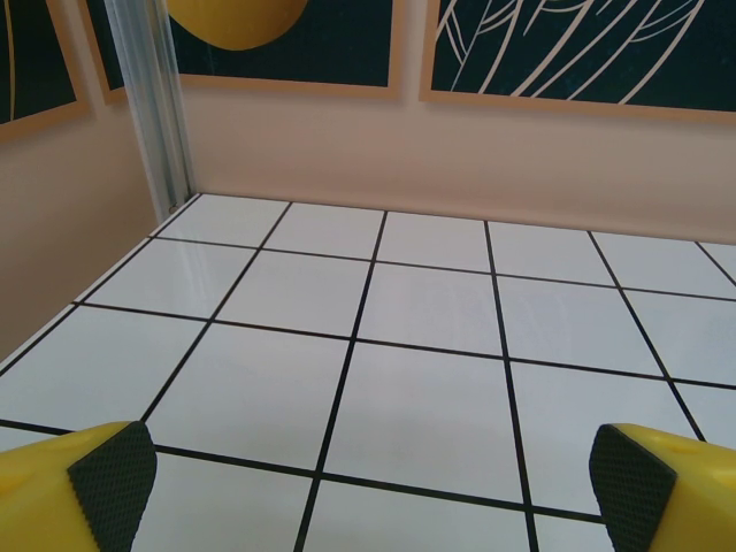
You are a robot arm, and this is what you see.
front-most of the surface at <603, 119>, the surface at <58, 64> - The surface at <58, 64>
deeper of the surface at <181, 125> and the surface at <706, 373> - The surface at <181, 125>
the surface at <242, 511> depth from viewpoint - 204 mm
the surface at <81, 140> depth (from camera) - 372 mm
